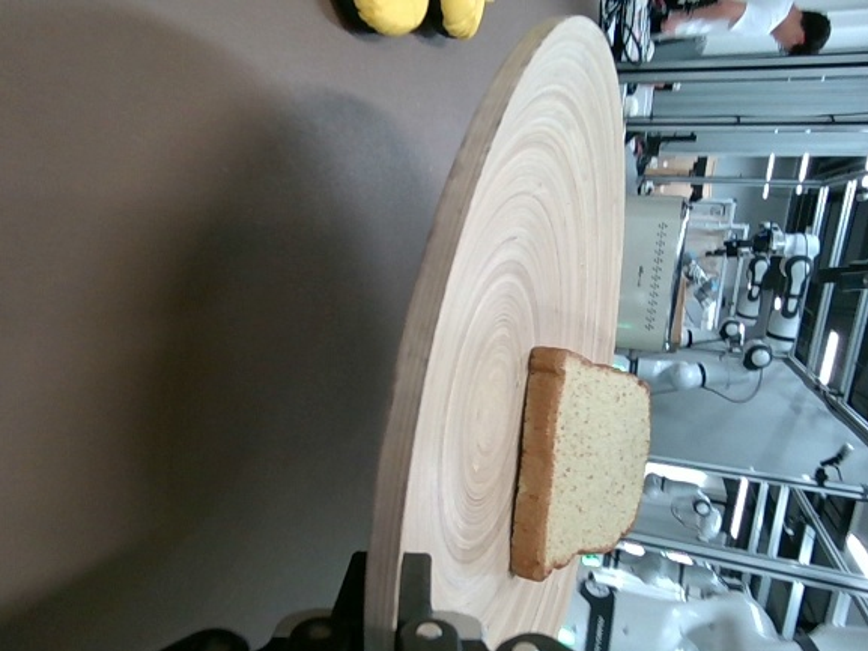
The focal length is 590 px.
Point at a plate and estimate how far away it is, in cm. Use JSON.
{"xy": [497, 378], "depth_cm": 25.8}
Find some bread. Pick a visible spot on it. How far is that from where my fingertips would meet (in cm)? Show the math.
Where the fingertips would meet: at (389, 587), depth ≈ 16.4 cm
Bread: at (585, 451), depth ≈ 31.5 cm
Forward = object depth − fingertip depth = 31.5 − 16.4 = 15.1 cm
Right of the fingertips ≈ 9.7 cm
Down from the fingertips ≈ -1.6 cm
Straight-line distance = √(forward² + right² + down²) = √(15.1² + 9.7² + (-1.6)²) = 18.0 cm
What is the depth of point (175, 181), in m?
0.164
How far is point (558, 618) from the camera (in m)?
0.329
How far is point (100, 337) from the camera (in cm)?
14.8
